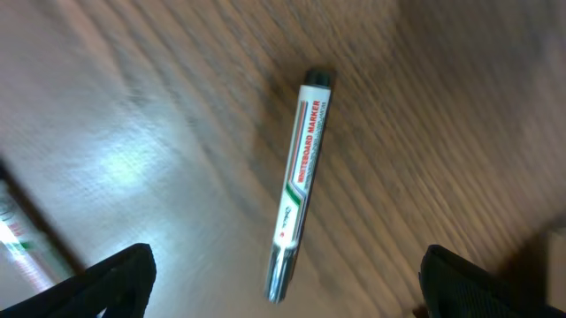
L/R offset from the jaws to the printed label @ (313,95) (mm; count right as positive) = 15
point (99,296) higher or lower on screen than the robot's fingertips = lower
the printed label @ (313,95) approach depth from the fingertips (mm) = 72
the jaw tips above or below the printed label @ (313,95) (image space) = below
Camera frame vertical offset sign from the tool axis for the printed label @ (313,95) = up
